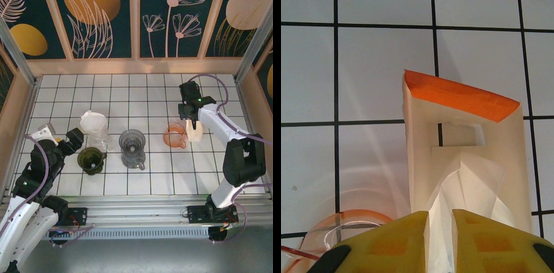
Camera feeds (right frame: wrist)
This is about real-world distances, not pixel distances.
measured distance the spot at <464, 229> to the spot at <470, 98> = 5.4cm.
the spot at <470, 98> depth from viewpoint = 9.7cm.
the spot at <451, 115> distance from lens = 21.3cm.
distance the spot at <395, 189> to the spot at <357, 84> = 10.9cm.
distance from the spot at <298, 126> to the spot at <451, 115> = 14.5cm.
